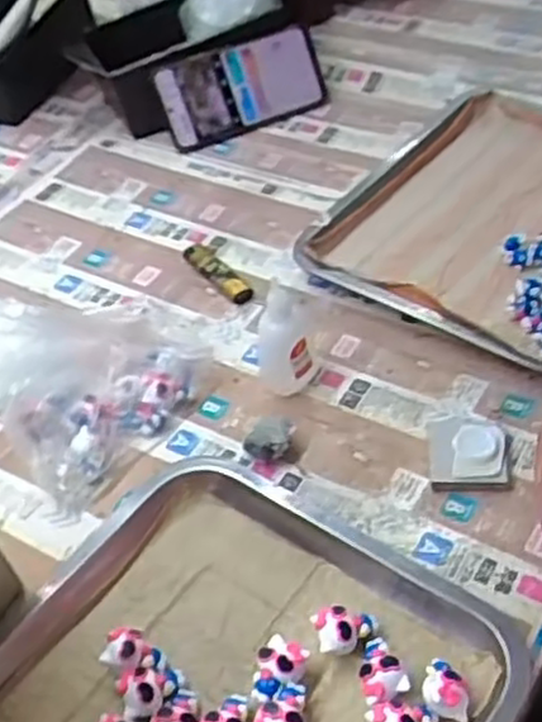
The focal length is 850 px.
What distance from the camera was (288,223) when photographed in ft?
2.360

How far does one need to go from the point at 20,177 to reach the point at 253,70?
9.17 inches

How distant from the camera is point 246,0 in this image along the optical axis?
761 mm

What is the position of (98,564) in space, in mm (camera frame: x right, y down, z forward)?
(-105, 124, 513)

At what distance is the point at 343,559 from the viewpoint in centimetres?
49.4

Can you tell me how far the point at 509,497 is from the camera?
1.696 feet

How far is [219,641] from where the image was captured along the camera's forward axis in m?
0.479

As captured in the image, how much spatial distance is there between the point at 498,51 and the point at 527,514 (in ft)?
1.622

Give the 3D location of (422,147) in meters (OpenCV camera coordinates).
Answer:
(0.133, -0.185, 0.754)

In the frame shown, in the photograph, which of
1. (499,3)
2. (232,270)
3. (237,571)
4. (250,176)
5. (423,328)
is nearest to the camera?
(237,571)

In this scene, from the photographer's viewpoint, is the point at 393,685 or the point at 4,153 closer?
the point at 393,685

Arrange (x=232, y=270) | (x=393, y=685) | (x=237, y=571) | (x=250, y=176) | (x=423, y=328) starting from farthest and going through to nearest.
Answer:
1. (x=250, y=176)
2. (x=232, y=270)
3. (x=423, y=328)
4. (x=237, y=571)
5. (x=393, y=685)

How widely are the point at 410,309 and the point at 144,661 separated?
1.013 feet

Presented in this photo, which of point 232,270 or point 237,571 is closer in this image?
point 237,571

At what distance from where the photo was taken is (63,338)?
22.29 inches

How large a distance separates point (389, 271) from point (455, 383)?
11.7 cm

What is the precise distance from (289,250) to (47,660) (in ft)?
1.195

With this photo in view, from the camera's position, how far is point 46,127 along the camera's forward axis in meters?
0.847

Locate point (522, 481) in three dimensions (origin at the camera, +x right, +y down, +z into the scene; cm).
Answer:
(15.7, 7.6, 51.9)

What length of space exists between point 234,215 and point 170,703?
0.418 m

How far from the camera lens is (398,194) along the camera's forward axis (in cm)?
73.1

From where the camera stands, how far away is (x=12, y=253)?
2.443ft
